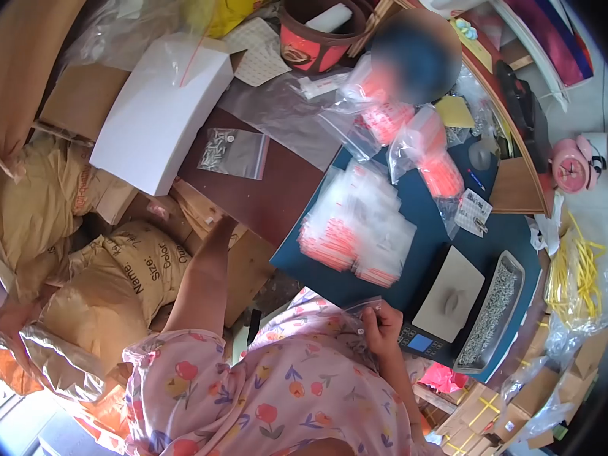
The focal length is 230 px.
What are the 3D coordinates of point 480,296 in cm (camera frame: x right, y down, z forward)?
(41.7, 15.8, 41.4)

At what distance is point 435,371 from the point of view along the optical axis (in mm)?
658

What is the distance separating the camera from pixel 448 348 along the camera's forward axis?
1.313ft

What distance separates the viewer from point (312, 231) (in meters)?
0.338

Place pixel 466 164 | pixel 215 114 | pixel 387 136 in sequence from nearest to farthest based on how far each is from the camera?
pixel 215 114, pixel 387 136, pixel 466 164

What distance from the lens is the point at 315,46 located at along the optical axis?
0.254 meters

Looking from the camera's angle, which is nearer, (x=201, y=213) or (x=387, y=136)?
(x=387, y=136)

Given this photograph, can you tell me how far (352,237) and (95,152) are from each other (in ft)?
1.339

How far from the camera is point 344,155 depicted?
34.7 centimetres

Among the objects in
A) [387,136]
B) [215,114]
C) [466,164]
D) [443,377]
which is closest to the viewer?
[215,114]

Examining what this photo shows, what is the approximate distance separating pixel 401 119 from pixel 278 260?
30.5cm

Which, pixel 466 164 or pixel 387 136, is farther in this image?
pixel 466 164

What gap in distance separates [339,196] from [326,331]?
267 mm

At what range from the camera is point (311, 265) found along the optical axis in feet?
1.123

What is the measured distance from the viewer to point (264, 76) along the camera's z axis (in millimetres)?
311

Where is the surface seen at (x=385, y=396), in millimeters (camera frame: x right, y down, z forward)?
(116, 228, 243)

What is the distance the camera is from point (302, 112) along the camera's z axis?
0.336 metres

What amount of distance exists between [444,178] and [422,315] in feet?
0.792

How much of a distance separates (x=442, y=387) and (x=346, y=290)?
734 millimetres

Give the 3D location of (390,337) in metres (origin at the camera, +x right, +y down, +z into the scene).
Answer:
(0.136, 0.168, 0.315)

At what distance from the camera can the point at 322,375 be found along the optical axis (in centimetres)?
25.1

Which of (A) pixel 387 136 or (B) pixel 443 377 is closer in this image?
(A) pixel 387 136

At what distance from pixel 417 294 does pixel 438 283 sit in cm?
4.5
